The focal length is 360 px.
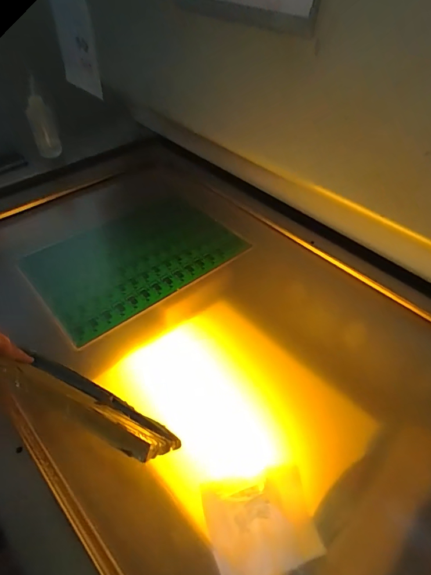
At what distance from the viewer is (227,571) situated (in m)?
0.63

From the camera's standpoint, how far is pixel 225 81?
2.401 feet

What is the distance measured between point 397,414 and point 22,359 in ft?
2.69

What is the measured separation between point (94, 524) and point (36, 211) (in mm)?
743

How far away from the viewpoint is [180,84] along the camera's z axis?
32.30 inches

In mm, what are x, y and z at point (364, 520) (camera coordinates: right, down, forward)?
(294, 459, 712)

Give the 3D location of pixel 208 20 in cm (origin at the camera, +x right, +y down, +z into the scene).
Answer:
(-1.1, -40.8, 55.1)

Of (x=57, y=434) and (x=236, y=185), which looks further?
(x=236, y=185)

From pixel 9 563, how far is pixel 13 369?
0.813ft

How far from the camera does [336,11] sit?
1.985ft

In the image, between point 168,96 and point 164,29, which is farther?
point 168,96

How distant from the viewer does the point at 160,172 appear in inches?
42.05

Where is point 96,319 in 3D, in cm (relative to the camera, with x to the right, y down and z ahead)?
(-24.1, 6.6, 73.4)

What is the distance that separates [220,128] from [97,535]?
2.857 feet

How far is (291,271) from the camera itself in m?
0.99

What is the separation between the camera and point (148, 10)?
2.045 feet

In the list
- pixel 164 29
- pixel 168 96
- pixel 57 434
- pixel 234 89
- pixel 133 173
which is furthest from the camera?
pixel 133 173

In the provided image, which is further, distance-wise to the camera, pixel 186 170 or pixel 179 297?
pixel 186 170

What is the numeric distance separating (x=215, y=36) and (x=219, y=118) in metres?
0.29

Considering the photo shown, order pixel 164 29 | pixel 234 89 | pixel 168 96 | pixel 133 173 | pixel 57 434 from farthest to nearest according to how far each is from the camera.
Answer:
1. pixel 133 173
2. pixel 168 96
3. pixel 234 89
4. pixel 164 29
5. pixel 57 434

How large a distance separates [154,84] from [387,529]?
1.07 meters

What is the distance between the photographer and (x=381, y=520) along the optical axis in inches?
28.01

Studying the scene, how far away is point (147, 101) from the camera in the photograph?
3.040ft
